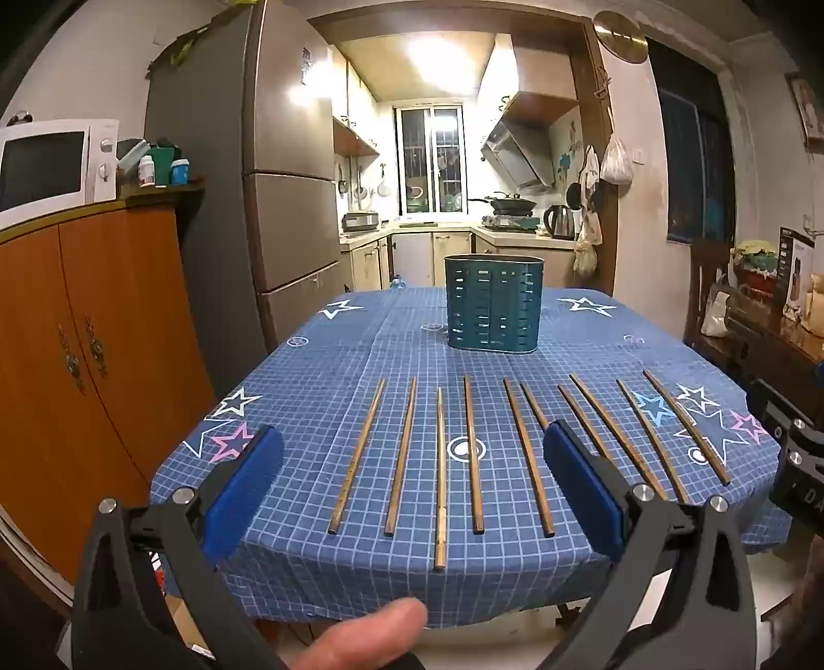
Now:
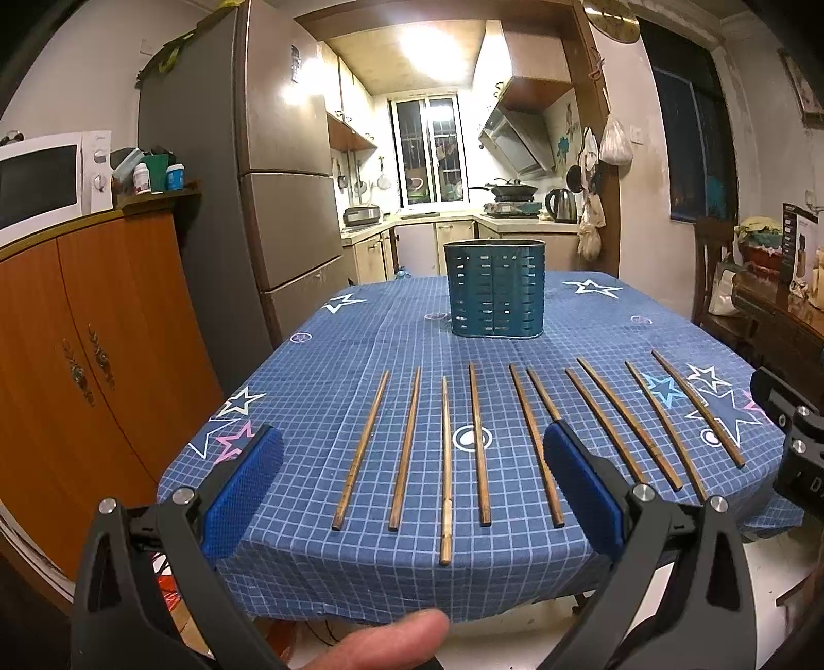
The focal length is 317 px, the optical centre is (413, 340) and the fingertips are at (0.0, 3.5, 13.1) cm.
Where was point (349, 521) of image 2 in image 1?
[345, 525]
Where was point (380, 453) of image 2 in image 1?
[376, 460]
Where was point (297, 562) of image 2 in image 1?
[293, 564]
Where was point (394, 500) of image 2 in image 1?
[390, 506]
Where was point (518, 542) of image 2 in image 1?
[510, 550]
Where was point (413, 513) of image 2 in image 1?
[408, 519]
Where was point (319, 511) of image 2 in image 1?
[315, 514]
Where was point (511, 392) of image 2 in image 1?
[504, 406]
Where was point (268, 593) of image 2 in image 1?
[258, 594]
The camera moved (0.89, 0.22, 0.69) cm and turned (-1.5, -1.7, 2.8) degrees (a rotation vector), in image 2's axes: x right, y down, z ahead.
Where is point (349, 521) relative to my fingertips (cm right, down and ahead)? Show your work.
Same point in image 1: (345, 525)
Lens distortion: large, but it mostly cancels out here
With the camera's turn undone = (345, 525) rotated by (1.5, 1.7, -2.8) degrees = (364, 516)
Parallax in x = 364 - 349 = 15 px
Pixels from centre = 364 - 413 = -49 px
Depth = (focal length * move right - pixels from centre * move ahead) / parallax = (317 * 0.89 - (-49) * 0.69) / 15 = (282.13 - (-33.81)) / 15 = 315.94 / 15 = 21.1 cm
Right of the camera: about -4.9 cm
Down from the camera: about 13.9 cm
From the fingertips = (right, down, depth) - fingertips = (-4.9, 13.9, 21.1) - (0.0, 3.5, 13.1) = (-4.9, 10.4, 8.0) cm
Would closing now pinch that exact spot? no
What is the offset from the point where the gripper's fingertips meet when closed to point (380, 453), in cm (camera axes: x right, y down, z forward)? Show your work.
Same point in image 1: (376, 460)
Lens distortion: small
With the camera's turn undone = (376, 460) rotated by (1.5, 1.7, -2.8) degrees = (391, 452)
Parallax in x = 391 - 380 = 11 px
Pixels from centre = 391 - 413 = -22 px
Depth = (focal length * move right - pixels from centre * move ahead) / parallax = (317 * 0.89 - (-22) * 0.69) / 11 = (282.13 - (-15.18)) / 11 = 297.31 / 11 = 27.0 cm
Right of the camera: about -3.0 cm
Down from the camera: about 10.1 cm
From the fingertips = (right, down, depth) - fingertips = (-3.0, 10.1, 27.0) - (0.0, 3.5, 13.1) = (-3.0, 6.6, 13.9) cm
Would closing now pinch that exact spot? no
